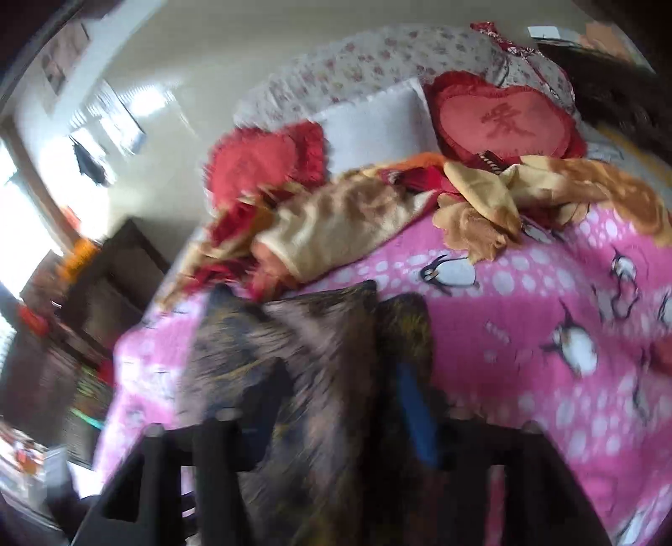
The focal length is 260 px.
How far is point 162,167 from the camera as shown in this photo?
1.01m

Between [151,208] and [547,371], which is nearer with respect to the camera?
[547,371]

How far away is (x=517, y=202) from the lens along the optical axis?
0.24 meters

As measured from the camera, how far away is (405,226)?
26.6cm

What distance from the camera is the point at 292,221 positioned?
0.28m

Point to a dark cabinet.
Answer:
(105, 286)

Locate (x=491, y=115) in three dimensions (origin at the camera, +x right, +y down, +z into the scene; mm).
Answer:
(357, -427, 414)

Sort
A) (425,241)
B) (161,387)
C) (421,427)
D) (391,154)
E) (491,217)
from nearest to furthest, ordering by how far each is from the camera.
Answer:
1. (421,427)
2. (491,217)
3. (425,241)
4. (161,387)
5. (391,154)

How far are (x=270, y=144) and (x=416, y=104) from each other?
14.68 inches

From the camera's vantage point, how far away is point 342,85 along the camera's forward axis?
0.53 meters

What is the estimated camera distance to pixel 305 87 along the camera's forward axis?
0.55 metres

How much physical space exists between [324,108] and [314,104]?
3.2 centimetres

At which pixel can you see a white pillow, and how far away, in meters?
(378, 122), 0.490 meters

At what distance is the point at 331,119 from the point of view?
528 mm

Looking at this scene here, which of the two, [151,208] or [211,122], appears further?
[151,208]

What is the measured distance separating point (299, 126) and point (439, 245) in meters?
0.53

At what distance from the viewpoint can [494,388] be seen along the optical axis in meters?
0.14

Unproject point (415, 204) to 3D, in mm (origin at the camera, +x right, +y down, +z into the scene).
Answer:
(85, -104, 265)

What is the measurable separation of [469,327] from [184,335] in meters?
0.34
